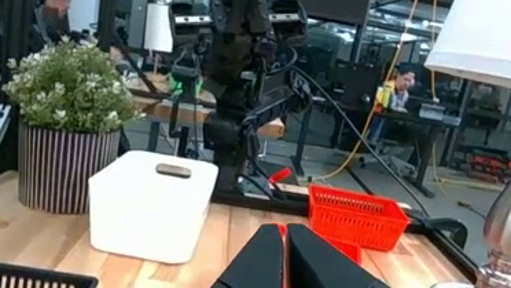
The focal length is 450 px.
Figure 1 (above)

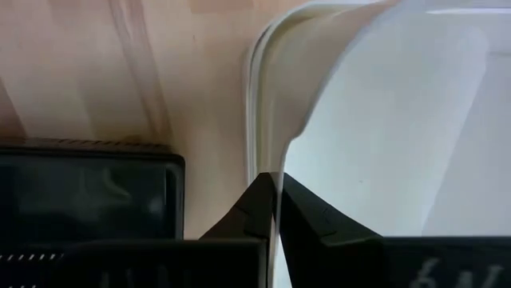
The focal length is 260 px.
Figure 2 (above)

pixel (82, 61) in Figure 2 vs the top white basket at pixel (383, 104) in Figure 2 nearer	pixel (82, 61) in Figure 2
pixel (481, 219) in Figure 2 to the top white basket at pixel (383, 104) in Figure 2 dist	0.20 m
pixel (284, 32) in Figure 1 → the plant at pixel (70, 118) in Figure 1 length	0.31 m
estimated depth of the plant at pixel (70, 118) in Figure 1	0.58 m
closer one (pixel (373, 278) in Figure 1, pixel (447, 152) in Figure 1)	pixel (373, 278) in Figure 1
